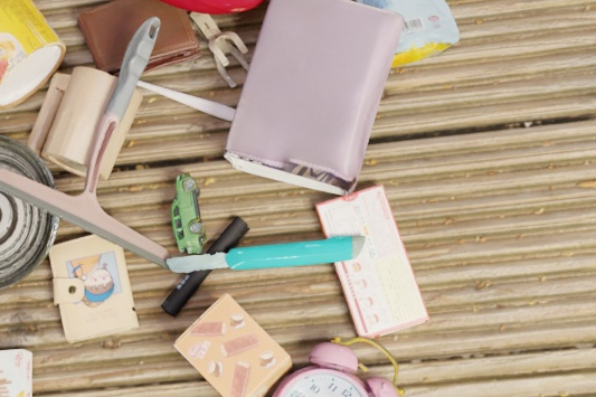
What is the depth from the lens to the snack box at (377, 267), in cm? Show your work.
Opposite edges: (349, 194), (395, 333)
True size across the line of sight ≈ 15.7 cm
Size in the image = √((395 - 349)² + (333 - 194)²) = 146 px
Focal length ≈ 1030 px
Distance = focal length · true size / size in the image = 1030 · 15.7 / 146 = 110.8 cm
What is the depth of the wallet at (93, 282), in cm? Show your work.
Opposite edges: (80, 237), (100, 337)
True size across the line of sight ≈ 11.3 cm
Size in the image = √((100 - 80)² + (337 - 237)²) = 102 px
Distance = focal length · true size / size in the image = 1030 · 11.3 / 102 = 114.1 cm
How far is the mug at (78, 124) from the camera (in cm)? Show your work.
Opposite edges: (106, 72), (66, 171)
True size across the line of sight ≈ 12.1 cm
Size in the image = √((106 - 66)² + (171 - 72)²) = 107 px
Distance = focal length · true size / size in the image = 1030 · 12.1 / 107 = 116.5 cm
